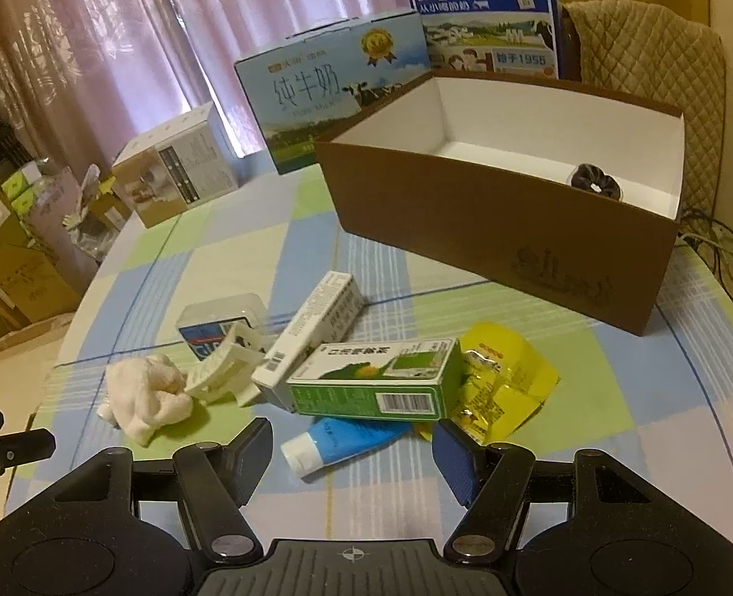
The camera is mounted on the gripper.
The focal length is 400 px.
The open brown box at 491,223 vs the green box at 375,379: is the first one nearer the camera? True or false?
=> False
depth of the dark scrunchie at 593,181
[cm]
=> 38.0 centimetres or so.
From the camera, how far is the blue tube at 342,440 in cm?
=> Estimated at 27.5 centimetres.
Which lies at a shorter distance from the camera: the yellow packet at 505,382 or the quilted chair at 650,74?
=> Going with the yellow packet.
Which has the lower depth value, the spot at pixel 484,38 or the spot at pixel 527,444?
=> Should be the spot at pixel 527,444.
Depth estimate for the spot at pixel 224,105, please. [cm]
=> I'd say 140.9 centimetres.
